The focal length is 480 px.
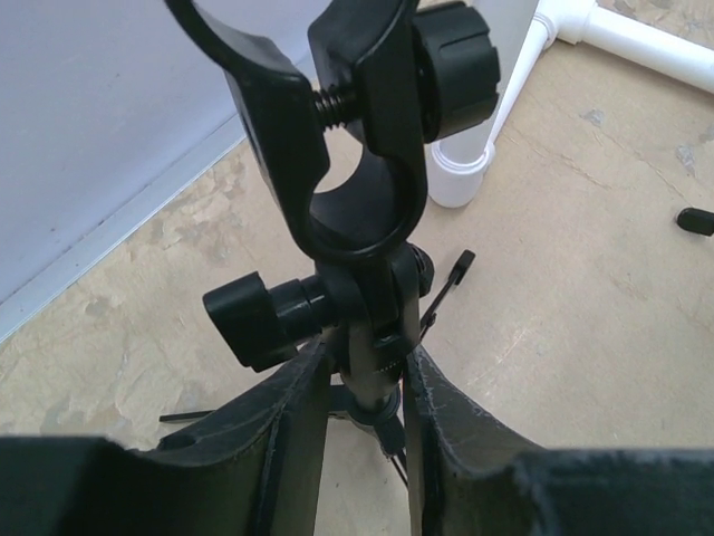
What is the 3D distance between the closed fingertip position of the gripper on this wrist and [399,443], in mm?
63

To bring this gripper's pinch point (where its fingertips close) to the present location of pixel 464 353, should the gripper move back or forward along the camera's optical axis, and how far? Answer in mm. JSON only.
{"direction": "forward", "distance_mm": 122}

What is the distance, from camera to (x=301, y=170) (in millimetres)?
61

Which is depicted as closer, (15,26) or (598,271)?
(15,26)

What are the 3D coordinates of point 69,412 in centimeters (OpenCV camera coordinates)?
(-15.2, 7.7, 26.4)

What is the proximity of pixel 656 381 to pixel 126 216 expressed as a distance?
13.34 inches

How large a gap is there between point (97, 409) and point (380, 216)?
0.251 meters

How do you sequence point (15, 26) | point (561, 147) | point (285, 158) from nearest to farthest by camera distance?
point (285, 158) < point (15, 26) < point (561, 147)

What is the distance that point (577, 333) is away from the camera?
0.896ft

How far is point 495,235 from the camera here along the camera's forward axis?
0.302 metres

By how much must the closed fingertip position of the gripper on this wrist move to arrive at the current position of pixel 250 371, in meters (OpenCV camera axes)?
(-0.062, 0.032, 0.122)

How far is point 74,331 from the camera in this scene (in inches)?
11.14

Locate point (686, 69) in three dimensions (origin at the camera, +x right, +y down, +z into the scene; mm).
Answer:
(243, -146, 334)

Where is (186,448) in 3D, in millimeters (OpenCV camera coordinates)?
(-23, 25, 68)

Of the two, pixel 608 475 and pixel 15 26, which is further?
pixel 15 26

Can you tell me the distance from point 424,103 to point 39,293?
30.6 centimetres

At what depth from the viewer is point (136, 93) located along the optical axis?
0.293 m

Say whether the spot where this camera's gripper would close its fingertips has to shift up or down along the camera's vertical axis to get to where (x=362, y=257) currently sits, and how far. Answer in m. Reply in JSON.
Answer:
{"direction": "up", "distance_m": 0.027}

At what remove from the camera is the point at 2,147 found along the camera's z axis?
253 mm

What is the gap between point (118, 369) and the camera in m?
0.273

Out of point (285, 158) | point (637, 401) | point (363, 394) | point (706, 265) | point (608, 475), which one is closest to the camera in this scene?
point (608, 475)

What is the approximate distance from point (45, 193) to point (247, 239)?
0.378 feet

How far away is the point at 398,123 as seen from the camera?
0.201 ft

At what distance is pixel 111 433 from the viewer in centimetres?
25.8

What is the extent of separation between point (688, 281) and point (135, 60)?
357mm

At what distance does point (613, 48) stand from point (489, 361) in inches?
10.46

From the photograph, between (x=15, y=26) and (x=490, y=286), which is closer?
(x=15, y=26)
